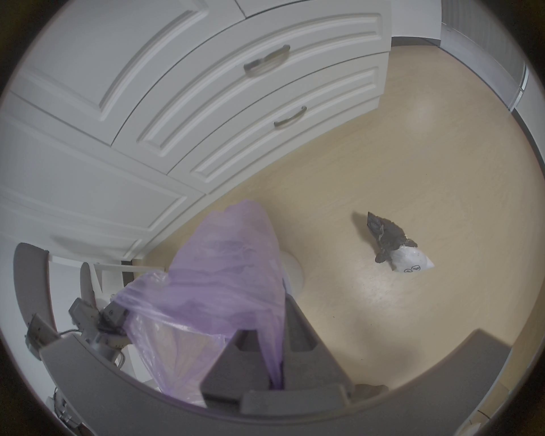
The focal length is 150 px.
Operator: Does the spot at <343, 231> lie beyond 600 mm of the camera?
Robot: no
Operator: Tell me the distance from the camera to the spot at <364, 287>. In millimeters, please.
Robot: about 360 mm
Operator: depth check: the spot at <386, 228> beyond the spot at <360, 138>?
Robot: no
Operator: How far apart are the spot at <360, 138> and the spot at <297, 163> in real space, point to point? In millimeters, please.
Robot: about 262 mm
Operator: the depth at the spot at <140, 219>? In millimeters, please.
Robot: about 477 mm
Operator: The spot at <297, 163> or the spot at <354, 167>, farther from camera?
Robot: the spot at <297, 163>
